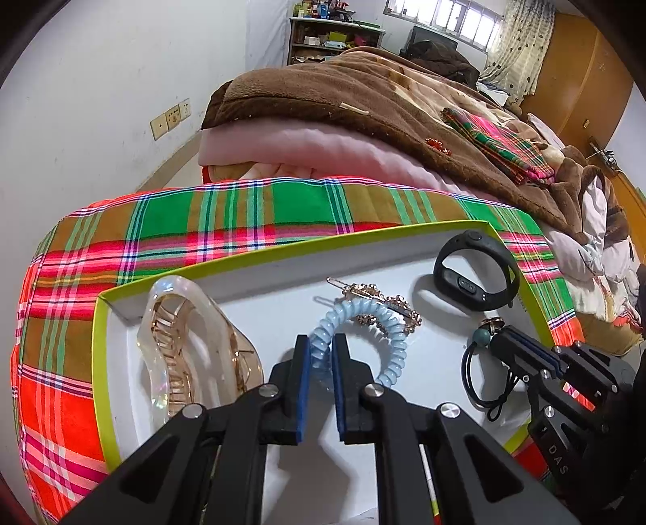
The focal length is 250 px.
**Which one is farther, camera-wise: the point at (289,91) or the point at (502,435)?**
The point at (289,91)

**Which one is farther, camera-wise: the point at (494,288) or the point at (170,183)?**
The point at (170,183)

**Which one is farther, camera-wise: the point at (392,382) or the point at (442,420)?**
The point at (392,382)

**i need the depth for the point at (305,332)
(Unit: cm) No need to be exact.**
14 cm

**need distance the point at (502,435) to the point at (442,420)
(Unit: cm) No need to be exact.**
12 cm

